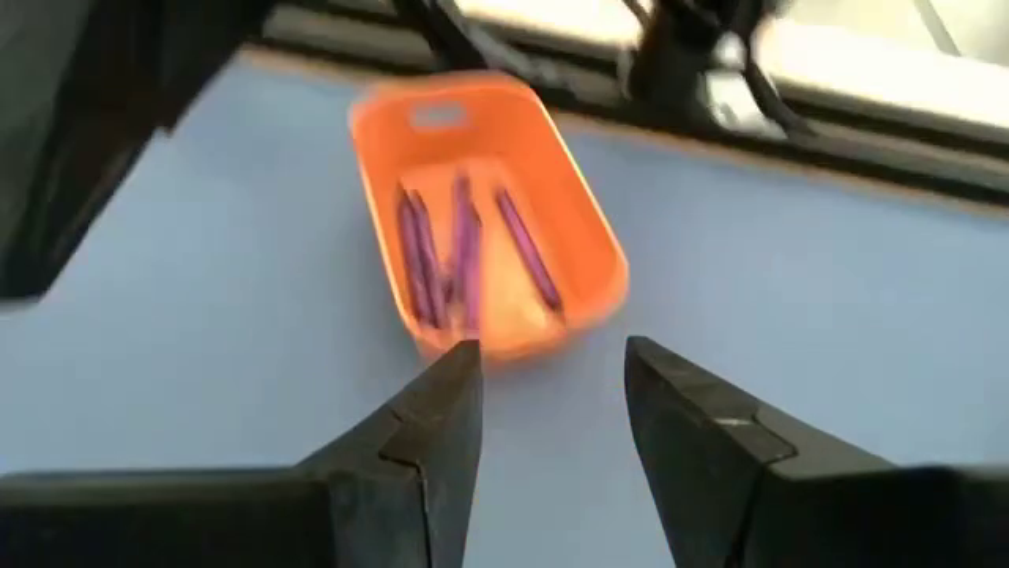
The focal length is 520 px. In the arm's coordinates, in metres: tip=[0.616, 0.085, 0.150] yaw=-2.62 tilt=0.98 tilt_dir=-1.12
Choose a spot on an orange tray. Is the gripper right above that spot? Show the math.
Orange tray: at (443, 125)
Going straight down, the gripper lands at: (490, 513)
Gap right in the image ≈ -0.037 m
Gap up in the image ≈ 0.205 m
Image right, in the arm's axes = (cos(yaw), sin(yaw)) = (cos(-2.62), sin(-2.62)) = (-0.867, -0.498)
Image up, in the arm's axes = (-sin(yaw), cos(yaw)) = (0.498, -0.867)
Move = gap right × image right + gap up × image up = -0.037 × (-0.867, -0.498) + 0.205 × (0.498, -0.867) = (0.134, -0.159) m
New position = tip + move = (0.616, 0.085) + (0.134, -0.159) = (0.750, -0.074) m
Length of the move = √(0.134² + (-0.159)²) = 0.208 m
Lined up (within 0.02 m)? 0.208 ≥ 0.02, so no
